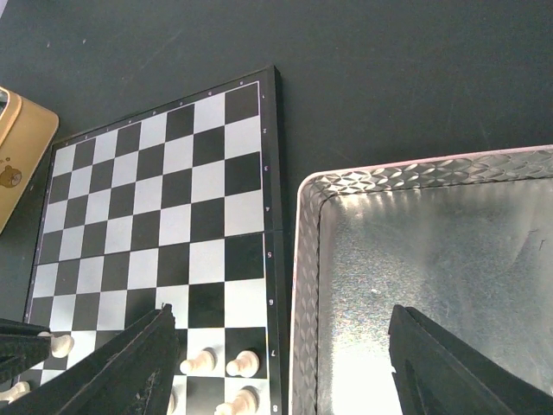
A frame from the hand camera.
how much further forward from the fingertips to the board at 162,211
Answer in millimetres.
About 181 mm

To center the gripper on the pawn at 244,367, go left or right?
Left

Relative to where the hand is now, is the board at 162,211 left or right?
Left

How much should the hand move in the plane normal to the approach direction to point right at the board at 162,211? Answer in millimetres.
Left 99 mm, down 55 mm

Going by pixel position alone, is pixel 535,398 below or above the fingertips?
Below

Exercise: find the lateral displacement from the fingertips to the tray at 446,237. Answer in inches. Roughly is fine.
Right 4 in

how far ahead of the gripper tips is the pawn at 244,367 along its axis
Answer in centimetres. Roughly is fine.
About 7 cm

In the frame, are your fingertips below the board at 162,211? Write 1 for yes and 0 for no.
1

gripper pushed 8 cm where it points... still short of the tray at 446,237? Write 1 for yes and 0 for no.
1

